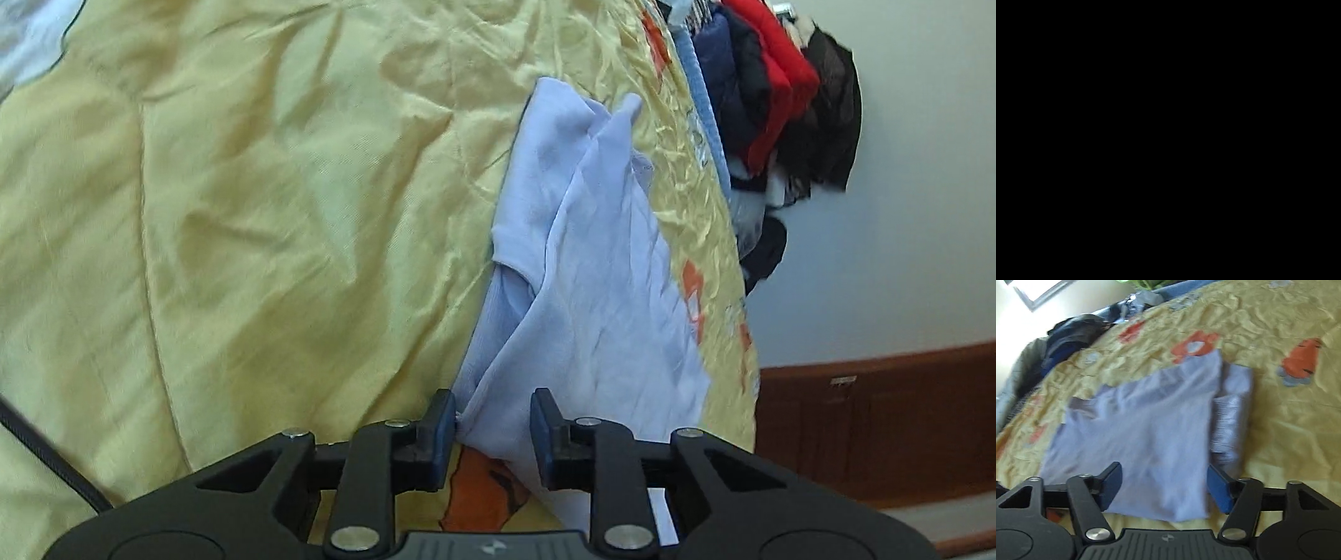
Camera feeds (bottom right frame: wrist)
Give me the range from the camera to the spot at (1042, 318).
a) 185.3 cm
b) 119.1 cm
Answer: a
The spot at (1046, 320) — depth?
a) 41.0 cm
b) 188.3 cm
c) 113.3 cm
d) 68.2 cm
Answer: b
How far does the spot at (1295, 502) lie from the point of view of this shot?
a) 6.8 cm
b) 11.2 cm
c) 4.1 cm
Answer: a
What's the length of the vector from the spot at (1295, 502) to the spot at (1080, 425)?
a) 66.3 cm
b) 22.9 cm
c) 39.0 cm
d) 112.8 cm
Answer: c
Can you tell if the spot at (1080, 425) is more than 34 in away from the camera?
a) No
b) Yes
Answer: a
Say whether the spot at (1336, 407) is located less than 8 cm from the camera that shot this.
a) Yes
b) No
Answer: b
